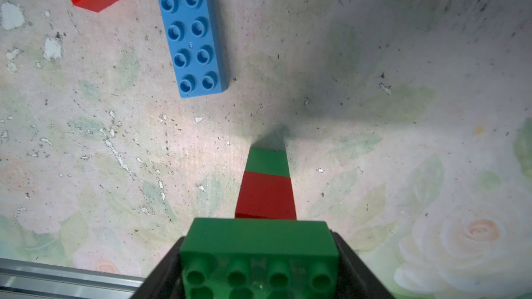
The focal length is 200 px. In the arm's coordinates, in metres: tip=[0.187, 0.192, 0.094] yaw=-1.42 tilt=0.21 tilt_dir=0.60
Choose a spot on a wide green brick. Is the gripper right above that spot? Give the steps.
Wide green brick: at (259, 239)
Where the gripper would land: (254, 241)
Gap right in the picture ≈ 0.003 m
Gap up in the picture ≈ 0.015 m
Picture right, in the arm's axes = (cos(yaw), sin(yaw)) = (cos(-1.42), sin(-1.42)) = (0.150, -0.989)
Picture up, in the arm's axes = (-sin(yaw), cos(yaw)) = (0.989, 0.150)
Move = gap right × picture right + gap up × picture up = 0.003 × (0.150, -0.989) + 0.015 × (0.989, 0.150) = (0.015, -0.001) m
Target = tip + move = (0.187, 0.192) + (0.015, -0.001) = (0.202, 0.191) m
Distance to move = √(0.015² + (-0.001)²) = 0.015 m
Lined up (within 0.02 m)? 0.015 < 0.02, so yes
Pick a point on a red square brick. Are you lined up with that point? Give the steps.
Red square brick: at (265, 196)
Where the gripper would land: (254, 241)
Gap right in the picture ≈ 0.004 m
Gap up in the picture ≈ 0.007 m
Picture right, in the arm's axes = (cos(yaw), sin(yaw)) = (cos(-1.42), sin(-1.42)) = (0.150, -0.989)
Picture up, in the arm's axes = (-sin(yaw), cos(yaw)) = (0.989, 0.150)
Move = gap right × picture right + gap up × picture up = 0.004 × (0.150, -0.989) + 0.007 × (0.989, 0.150) = (0.008, -0.003) m
Target = tip + move = (0.187, 0.192) + (0.008, -0.003) = (0.195, 0.189) m
Distance to move = √(0.008² + (-0.003)²) = 0.009 m
Lined up (within 0.02 m)? 0.009 < 0.02, so yes
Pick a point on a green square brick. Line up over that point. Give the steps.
Green square brick: at (268, 160)
Where the gripper would land: (254, 241)
Gap right in the picture ≈ 0.005 m
Gap up in the picture ≈ 0.011 m
Picture right, in the arm's axes = (cos(yaw), sin(yaw)) = (cos(-1.42), sin(-1.42)) = (0.150, -0.989)
Picture up, in the arm's axes = (-sin(yaw), cos(yaw)) = (0.989, 0.150)
Move = gap right × picture right + gap up × picture up = 0.005 × (0.150, -0.989) + 0.011 × (0.989, 0.150) = (0.012, -0.003) m
Target = tip + move = (0.187, 0.192) + (0.012, -0.003) = (0.199, 0.189) m
Distance to move = √(0.012² + (-0.003)²) = 0.012 m
Lined up before moving (within 0.02 m)? 0.012 < 0.02, so yes
